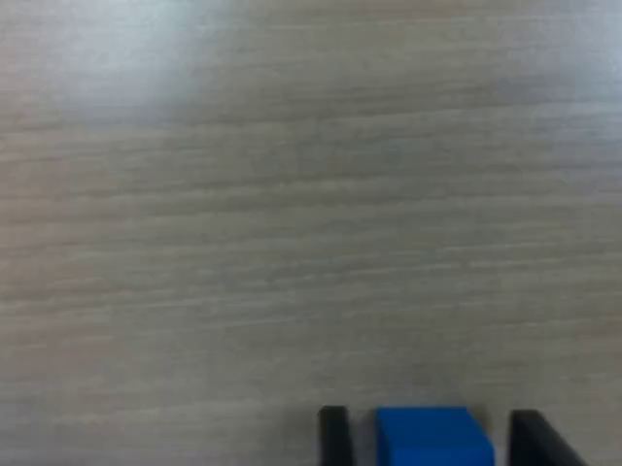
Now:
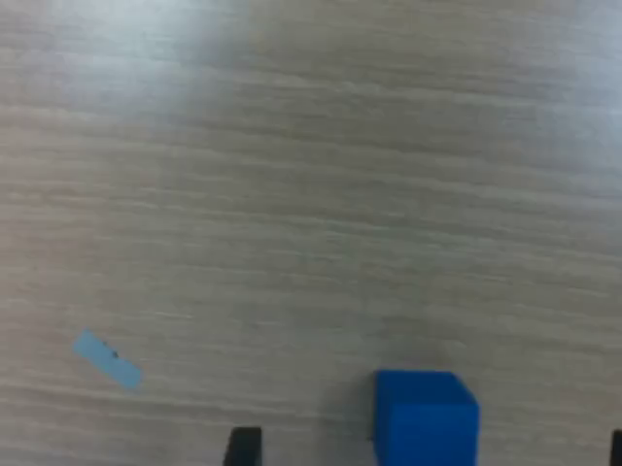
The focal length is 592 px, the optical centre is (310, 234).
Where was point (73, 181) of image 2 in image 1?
[367, 252]
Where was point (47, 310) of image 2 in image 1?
[353, 395]
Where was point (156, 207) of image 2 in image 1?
[459, 266]
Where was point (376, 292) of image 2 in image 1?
out of view
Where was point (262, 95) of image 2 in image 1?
[563, 127]
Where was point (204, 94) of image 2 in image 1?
[500, 137]
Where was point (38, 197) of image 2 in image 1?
[332, 275]
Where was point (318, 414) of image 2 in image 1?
out of view
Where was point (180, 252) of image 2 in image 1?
[489, 312]
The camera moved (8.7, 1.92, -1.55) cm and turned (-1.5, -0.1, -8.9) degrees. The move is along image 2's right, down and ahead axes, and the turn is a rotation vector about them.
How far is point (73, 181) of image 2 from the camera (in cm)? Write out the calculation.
In image 1: (367, 252)
Lens distortion: small
Without the rotation = (367, 252) rotated by (1.5, 0.1, 8.9) degrees = (366, 245)
Parallax in x = 366 - 73 = 293 px
Pixels from centre = 366 - 310 = 56 px
Depth = (focal length * move right - pixels from centre * move ahead) / parallax = (592 * 8.7 - 56 * (-1.55)) / 293 = (5150.4 - (-86.8)) / 293 = 5237.2 / 293 = 17.9 cm
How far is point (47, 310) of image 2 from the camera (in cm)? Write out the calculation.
In image 1: (353, 395)
Lens distortion: small
Without the rotation = (353, 395) rotated by (1.5, 0.1, 8.9) degrees = (330, 383)
Parallax in x = 330 - 47 = 283 px
Pixels from centre = 330 - 310 = 20 px
Depth = (focal length * move right - pixels from centre * move ahead) / parallax = (592 * 8.7 - 20 * (-1.55)) / 283 = (5150.4 - (-31)) / 283 = 5181.4 / 283 = 18.3 cm
